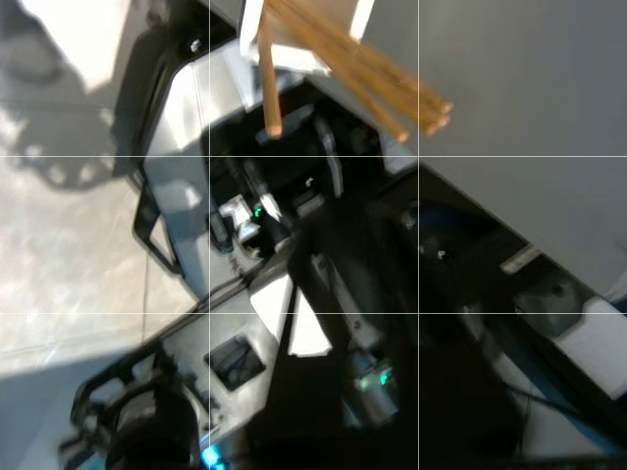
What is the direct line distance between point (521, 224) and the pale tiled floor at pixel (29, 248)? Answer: Estimated: 93.1cm.
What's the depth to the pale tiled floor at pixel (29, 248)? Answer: Looks like 85.4cm.
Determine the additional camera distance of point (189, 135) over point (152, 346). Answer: Something like 16.4cm.
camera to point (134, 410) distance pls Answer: I'd say 42.1cm.
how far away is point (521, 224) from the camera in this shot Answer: 22.5cm.
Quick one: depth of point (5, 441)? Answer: The camera is 113.9cm from point (5, 441).
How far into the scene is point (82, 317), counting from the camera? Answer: It's about 102.0cm away.
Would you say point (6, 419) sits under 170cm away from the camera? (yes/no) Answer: Yes
